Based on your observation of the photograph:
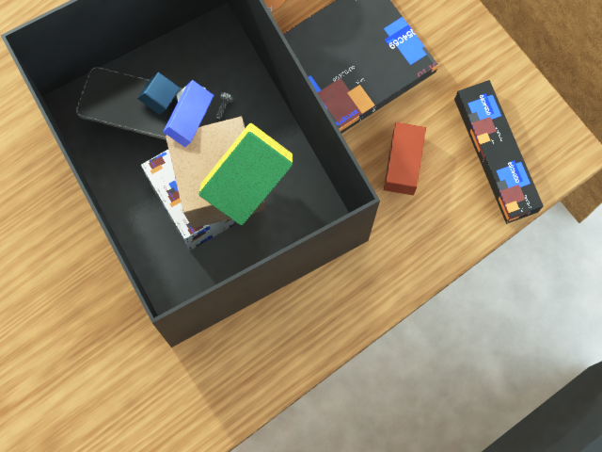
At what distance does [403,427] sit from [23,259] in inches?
40.64

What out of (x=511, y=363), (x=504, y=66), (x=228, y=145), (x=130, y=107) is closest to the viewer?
(x=228, y=145)

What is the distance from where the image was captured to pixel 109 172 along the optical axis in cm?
161.5

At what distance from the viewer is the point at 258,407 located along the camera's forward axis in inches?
60.90

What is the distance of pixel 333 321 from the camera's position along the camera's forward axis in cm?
157.3

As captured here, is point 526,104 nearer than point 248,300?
No

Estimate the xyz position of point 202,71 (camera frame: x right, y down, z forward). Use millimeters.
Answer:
(-137, -216, 1649)

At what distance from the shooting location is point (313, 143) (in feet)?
5.22

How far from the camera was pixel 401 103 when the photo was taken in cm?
164.4

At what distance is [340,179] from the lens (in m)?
1.54

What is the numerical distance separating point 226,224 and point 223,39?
27.6 cm

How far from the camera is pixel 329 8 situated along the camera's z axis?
5.390ft

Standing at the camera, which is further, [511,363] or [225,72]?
[511,363]

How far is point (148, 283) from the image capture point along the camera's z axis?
62.21 inches

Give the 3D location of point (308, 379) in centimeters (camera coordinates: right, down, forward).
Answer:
(1.1, 20.2, 155.6)

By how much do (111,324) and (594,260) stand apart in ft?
4.03

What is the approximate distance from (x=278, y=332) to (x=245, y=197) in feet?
0.80
